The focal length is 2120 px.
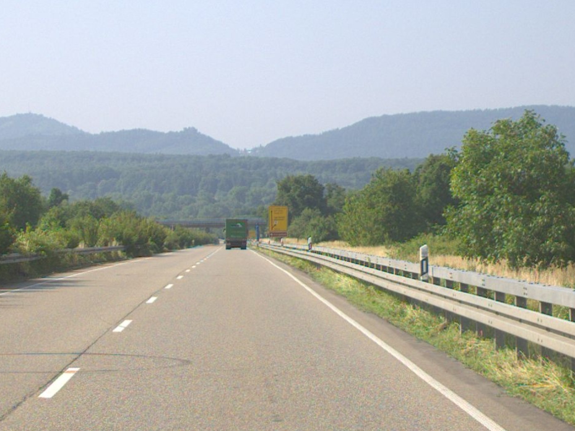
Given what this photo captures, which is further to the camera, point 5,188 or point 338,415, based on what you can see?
point 5,188

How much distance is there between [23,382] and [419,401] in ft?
13.7

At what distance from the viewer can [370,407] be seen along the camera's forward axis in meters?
18.0

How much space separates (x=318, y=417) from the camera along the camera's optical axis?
17010mm

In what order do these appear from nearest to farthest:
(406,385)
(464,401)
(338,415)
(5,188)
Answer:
(338,415), (464,401), (406,385), (5,188)

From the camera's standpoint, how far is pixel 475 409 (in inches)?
703

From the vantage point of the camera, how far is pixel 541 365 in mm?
22332

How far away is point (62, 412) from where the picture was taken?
17.5 meters

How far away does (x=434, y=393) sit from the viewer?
19.5 meters

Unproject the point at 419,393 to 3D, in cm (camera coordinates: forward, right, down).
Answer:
(1951, 122, 163)

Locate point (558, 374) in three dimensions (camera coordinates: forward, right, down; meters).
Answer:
(21.88, 2.79, 1.63)

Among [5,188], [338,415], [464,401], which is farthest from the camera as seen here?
[5,188]

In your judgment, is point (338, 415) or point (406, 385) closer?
point (338, 415)

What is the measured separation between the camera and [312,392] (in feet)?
63.2

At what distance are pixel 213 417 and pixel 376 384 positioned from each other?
3826mm

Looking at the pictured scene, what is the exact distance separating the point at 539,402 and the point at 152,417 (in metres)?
3.58

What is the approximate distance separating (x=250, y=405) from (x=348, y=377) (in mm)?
3590

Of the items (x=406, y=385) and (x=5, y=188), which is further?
(x=5, y=188)

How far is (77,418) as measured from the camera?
16.8 meters

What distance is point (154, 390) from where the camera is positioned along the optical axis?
1971 centimetres

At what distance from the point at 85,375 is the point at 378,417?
5317mm

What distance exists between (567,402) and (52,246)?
57.9 m

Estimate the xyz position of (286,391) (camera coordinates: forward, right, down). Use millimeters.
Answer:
(19655, -4, 1627)
